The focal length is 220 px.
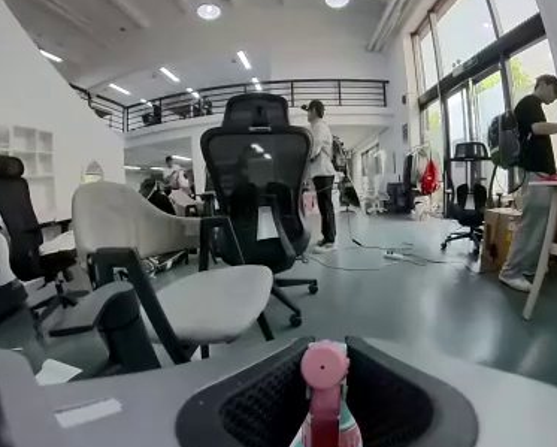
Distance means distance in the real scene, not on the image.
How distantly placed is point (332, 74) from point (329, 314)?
242.51 inches

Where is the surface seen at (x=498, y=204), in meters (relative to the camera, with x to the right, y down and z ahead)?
(2.278, -0.212, 1.662)

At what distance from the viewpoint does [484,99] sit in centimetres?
223.5

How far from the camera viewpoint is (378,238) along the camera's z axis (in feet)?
9.18

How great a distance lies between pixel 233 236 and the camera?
2.909ft

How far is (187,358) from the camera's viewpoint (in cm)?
42.8

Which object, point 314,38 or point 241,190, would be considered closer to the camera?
point 241,190

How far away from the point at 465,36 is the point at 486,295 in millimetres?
4196

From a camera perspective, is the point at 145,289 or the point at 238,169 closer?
the point at 145,289

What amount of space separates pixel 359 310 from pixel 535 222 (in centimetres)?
132.5

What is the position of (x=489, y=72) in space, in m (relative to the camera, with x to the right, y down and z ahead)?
(2.931, -2.285, 1.995)

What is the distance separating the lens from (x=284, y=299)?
123.1 cm

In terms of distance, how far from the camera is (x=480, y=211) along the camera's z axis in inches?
64.26

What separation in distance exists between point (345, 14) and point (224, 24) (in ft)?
11.08

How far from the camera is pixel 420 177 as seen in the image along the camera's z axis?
3.63 metres

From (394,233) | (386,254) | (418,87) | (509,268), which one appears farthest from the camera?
(418,87)

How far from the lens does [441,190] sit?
364.3cm

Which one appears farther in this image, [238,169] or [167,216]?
[238,169]

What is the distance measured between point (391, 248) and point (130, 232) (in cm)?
237.7

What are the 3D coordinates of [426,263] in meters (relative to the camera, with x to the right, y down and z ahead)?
(1.329, 0.379, 1.742)

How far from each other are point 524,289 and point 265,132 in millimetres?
1923

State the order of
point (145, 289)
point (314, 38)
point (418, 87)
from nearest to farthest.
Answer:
point (145, 289)
point (418, 87)
point (314, 38)

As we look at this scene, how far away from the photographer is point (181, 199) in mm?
2436
